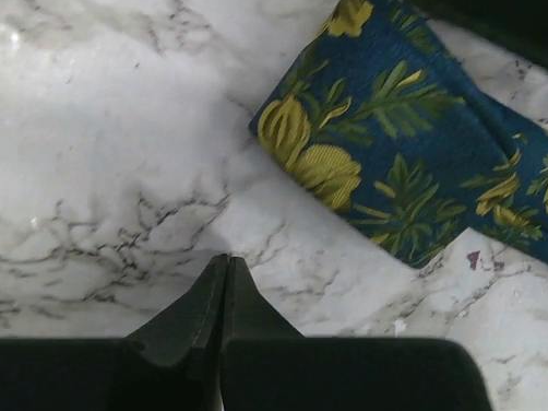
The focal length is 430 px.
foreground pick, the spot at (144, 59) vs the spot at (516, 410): The spot at (144, 59).
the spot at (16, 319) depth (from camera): 5.1 inches.
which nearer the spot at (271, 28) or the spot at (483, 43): The spot at (271, 28).
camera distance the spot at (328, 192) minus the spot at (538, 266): -4.0 inches.
